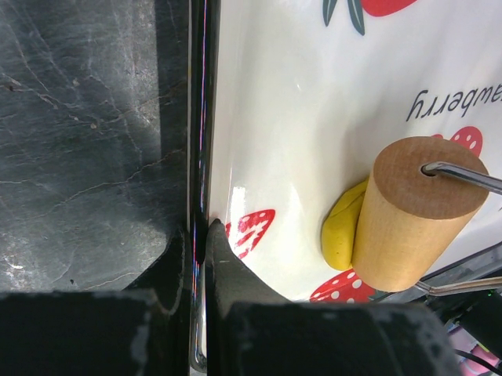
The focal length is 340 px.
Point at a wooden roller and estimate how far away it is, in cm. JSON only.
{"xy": [420, 207], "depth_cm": 12.8}
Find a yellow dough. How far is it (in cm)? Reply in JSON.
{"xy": [339, 227], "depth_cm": 18.7}
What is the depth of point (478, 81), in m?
0.182
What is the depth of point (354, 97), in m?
0.149
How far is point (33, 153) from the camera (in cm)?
10.5
